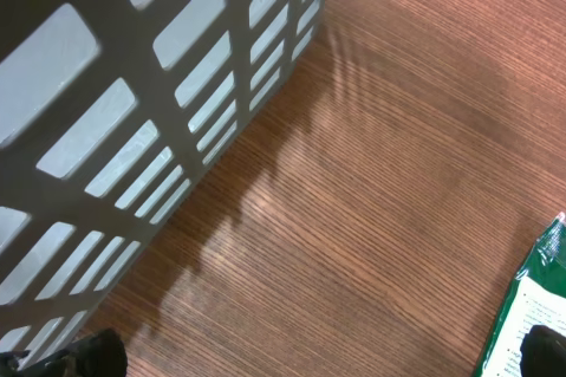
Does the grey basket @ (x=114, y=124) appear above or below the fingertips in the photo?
The grey basket @ (x=114, y=124) appears above the fingertips in the photo.
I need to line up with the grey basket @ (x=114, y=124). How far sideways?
5 centimetres to the left, roughly.
